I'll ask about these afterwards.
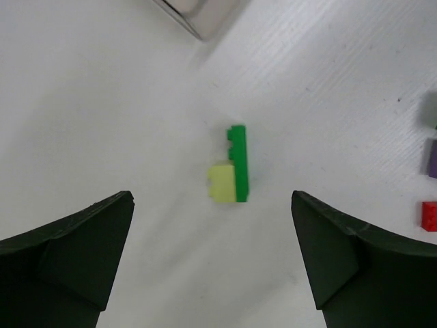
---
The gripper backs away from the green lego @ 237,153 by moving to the left.
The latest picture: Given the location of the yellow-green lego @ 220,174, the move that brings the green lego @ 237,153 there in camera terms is 1.3 centimeters to the left, 1.7 centimeters down and 0.3 centimeters forward.
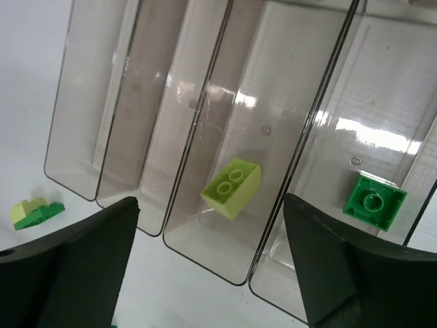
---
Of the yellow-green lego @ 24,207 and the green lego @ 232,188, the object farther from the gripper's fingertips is the yellow-green lego.
